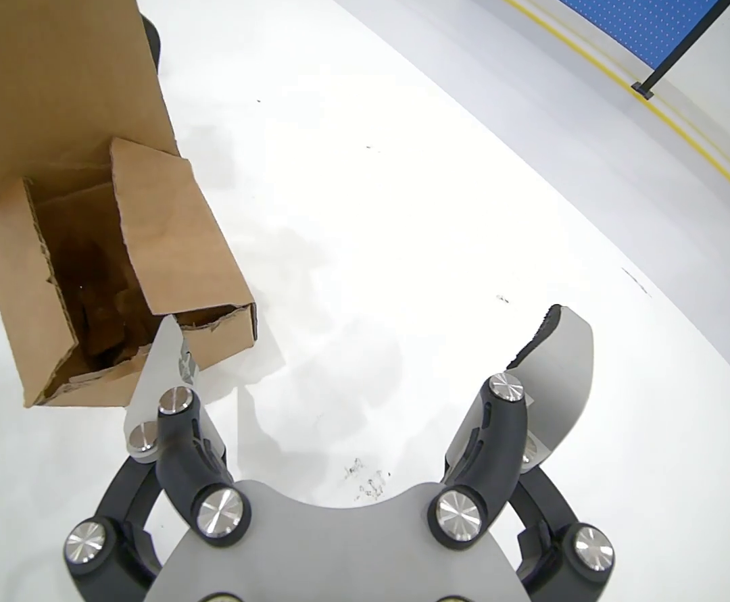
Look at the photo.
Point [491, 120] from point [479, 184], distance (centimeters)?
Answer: About 145.5 cm
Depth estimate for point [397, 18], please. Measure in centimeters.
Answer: About 166.8 cm
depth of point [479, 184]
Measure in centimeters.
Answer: About 30.6 cm
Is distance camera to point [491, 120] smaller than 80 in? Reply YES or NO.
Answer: YES
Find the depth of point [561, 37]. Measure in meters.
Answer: About 1.971 m
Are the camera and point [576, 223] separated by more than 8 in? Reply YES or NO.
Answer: YES
